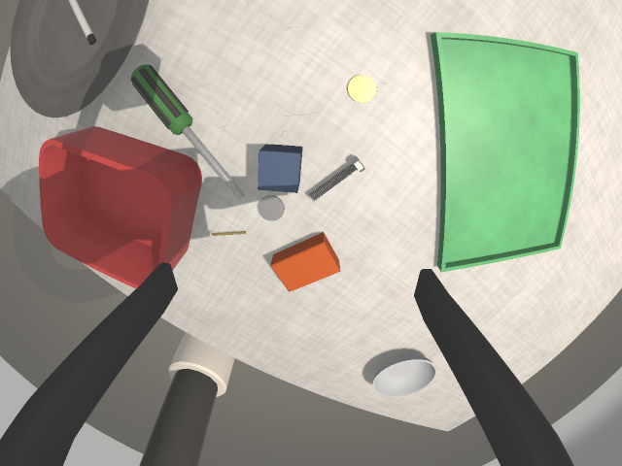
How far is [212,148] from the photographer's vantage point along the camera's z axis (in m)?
0.233

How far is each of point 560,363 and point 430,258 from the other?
100.78 inches

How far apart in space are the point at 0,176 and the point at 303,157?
1.442 feet

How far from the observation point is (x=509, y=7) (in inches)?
6.31

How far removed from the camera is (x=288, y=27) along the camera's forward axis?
187 millimetres

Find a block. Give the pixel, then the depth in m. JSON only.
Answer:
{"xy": [279, 168], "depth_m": 0.210}

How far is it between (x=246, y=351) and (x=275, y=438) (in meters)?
2.261

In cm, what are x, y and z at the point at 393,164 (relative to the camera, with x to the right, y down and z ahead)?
(7.0, -5.8, 23.6)

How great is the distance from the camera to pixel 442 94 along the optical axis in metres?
0.197

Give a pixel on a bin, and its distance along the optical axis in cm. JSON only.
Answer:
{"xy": [118, 202], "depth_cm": 25.4}

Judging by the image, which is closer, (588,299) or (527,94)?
(527,94)

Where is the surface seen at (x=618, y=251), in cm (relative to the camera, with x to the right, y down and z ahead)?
(47.6, 2.9, 26.8)

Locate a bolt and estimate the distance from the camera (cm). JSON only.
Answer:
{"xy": [337, 178], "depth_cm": 23.5}

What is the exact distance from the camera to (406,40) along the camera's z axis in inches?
7.40

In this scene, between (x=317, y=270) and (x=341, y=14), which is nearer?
(x=341, y=14)

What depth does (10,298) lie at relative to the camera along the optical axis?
1.470 m

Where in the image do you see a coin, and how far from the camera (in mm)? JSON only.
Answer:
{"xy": [271, 208], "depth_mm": 255}

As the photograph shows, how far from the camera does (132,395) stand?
1844mm

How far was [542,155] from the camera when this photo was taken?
21.9cm

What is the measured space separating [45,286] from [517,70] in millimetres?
2337

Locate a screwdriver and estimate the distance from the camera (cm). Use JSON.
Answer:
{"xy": [175, 116], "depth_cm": 20.1}

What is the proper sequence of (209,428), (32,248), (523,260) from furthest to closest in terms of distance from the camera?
(209,428)
(32,248)
(523,260)
